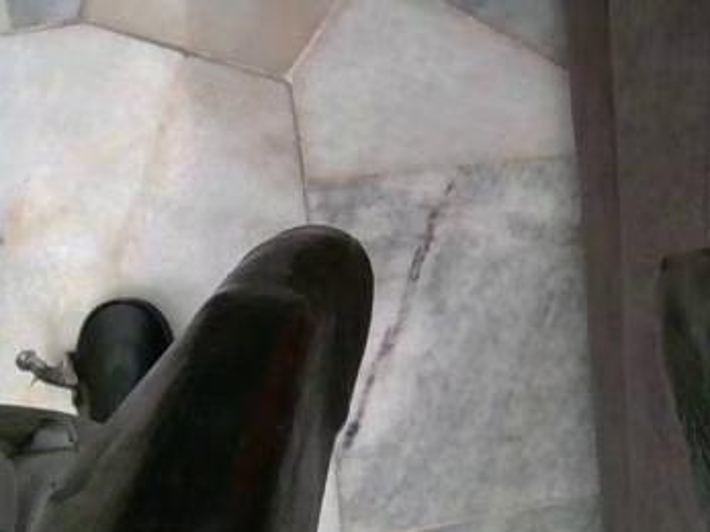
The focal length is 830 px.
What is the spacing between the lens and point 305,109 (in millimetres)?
660

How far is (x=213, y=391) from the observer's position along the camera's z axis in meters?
0.067

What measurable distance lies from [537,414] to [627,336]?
0.299 m

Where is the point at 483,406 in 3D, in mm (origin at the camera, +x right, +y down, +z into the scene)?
(109, 118, 696)

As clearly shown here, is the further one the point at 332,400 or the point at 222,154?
the point at 222,154

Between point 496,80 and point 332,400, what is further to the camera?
point 496,80

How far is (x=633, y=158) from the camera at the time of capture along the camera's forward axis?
383 mm

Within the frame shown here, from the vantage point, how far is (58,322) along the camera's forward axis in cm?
65.7

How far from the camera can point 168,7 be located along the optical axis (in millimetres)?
647

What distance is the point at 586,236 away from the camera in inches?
26.06

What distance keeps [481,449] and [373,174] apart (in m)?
0.247

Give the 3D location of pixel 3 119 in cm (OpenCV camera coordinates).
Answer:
(-26.0, -11.0, 64.6)

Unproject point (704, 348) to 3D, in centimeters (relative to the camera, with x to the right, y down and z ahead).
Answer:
(3.6, 0.9, 8.2)

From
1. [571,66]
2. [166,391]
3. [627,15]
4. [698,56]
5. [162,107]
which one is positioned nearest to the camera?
[166,391]

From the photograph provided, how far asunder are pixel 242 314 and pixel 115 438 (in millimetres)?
15

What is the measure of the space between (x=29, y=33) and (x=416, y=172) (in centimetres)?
31.0

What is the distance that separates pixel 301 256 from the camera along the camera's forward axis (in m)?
0.089

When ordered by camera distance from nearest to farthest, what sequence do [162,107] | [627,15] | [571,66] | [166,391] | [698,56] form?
1. [166,391]
2. [698,56]
3. [627,15]
4. [571,66]
5. [162,107]

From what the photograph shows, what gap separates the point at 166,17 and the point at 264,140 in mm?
119

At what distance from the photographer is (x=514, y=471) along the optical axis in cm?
70.4

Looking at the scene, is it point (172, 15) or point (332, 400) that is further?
point (172, 15)

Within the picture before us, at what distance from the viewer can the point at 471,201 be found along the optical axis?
681 mm

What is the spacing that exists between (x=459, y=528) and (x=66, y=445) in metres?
0.430
